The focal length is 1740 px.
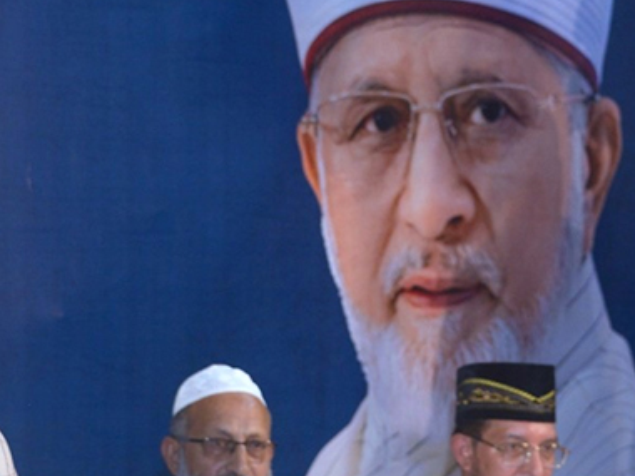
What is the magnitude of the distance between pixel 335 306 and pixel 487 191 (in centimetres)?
59

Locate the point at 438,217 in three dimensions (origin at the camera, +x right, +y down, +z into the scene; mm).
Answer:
(339, -56, 4869)

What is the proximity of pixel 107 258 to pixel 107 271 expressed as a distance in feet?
0.11

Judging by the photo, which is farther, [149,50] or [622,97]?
[622,97]

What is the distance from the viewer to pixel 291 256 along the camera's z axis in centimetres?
463

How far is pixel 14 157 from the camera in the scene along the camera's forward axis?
4.23 metres

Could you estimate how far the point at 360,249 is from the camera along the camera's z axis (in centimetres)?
476

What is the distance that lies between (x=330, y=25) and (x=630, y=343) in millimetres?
1345

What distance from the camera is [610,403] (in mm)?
5148

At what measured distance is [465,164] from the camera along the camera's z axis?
491cm

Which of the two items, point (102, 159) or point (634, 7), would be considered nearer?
point (102, 159)

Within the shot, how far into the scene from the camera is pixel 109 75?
4.38 meters

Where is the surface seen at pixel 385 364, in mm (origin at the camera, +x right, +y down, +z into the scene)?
(186, 349, 4775)

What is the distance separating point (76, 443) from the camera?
427 centimetres

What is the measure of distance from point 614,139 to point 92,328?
177cm

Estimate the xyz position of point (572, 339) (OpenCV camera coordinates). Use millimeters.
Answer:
(743, 298, 5074)

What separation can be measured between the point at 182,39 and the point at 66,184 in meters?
0.51

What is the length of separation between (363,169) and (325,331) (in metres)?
0.46

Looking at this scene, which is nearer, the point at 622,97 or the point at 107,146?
the point at 107,146

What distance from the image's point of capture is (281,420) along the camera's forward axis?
4.60 metres

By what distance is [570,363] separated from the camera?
5068mm
